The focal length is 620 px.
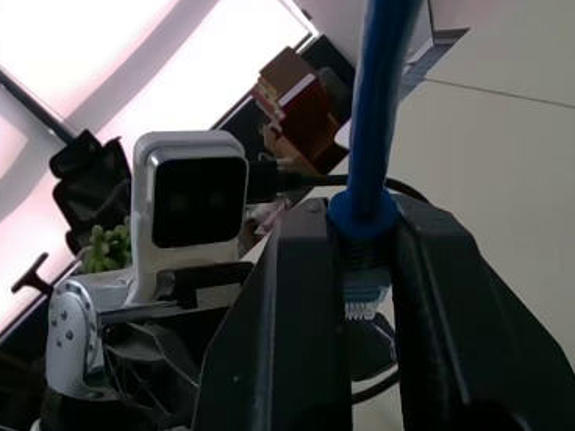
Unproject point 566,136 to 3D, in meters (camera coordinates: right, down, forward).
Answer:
(0.217, -0.061, 0.471)

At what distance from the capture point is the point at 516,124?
20.93 inches

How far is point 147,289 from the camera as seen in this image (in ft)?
0.853

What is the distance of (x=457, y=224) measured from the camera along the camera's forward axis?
0.083 meters

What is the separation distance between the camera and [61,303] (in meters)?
0.331

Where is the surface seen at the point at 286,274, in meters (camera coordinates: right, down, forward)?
(0.000, 0.007, 0.074)

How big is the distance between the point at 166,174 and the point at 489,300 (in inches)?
7.35

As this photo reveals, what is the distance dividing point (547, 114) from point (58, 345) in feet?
1.350

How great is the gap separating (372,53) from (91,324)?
0.894 feet

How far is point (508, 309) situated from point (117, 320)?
0.217 meters

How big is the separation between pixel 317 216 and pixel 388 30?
0.110ft

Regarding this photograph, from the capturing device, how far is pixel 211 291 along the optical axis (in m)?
0.244

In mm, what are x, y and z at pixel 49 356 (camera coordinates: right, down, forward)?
(-132, 78, 349)

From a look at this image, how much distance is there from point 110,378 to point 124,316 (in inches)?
1.52

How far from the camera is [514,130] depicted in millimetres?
528

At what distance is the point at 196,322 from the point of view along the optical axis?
24.0 centimetres

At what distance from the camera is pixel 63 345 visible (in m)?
0.331

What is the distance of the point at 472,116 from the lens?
60.1 centimetres
